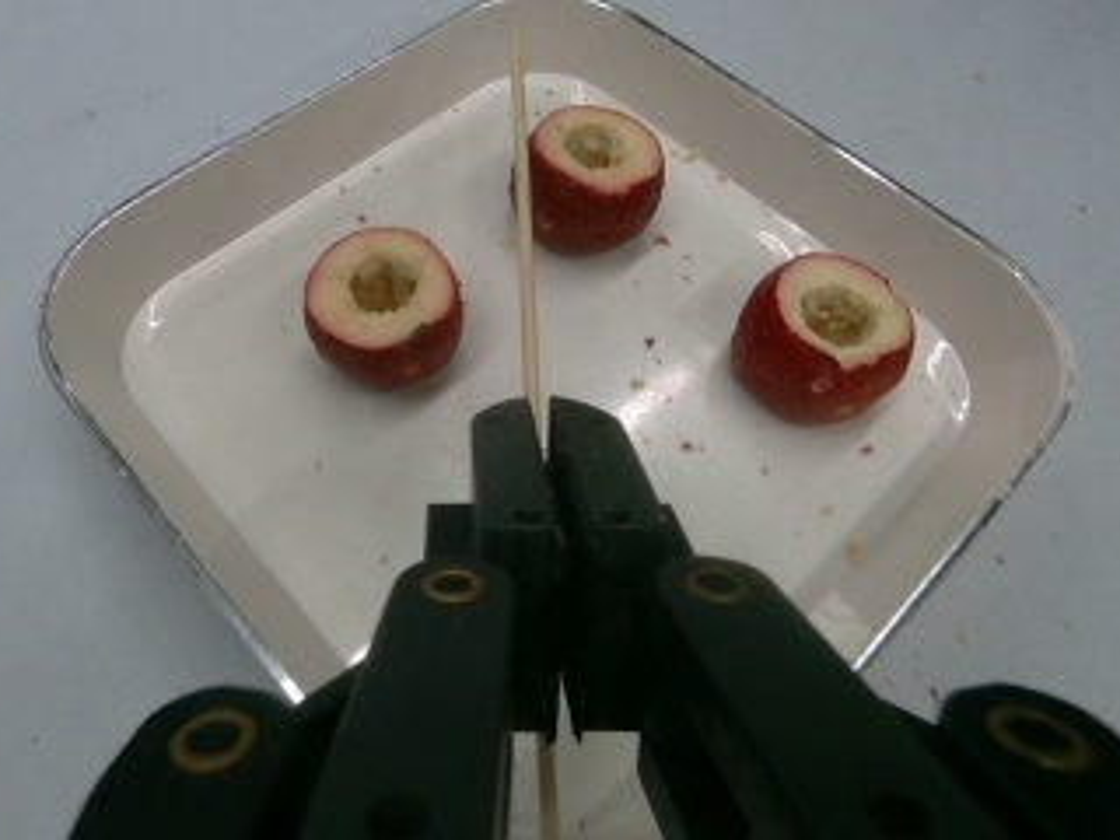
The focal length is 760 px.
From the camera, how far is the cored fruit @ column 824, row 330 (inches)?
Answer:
5.4 inches.
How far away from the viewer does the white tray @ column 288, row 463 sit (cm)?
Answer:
14.2 centimeters.
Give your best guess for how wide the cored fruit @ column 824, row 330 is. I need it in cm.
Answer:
3.1 centimeters.
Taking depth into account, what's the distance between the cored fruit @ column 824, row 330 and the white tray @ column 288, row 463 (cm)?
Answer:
10.0 centimeters.
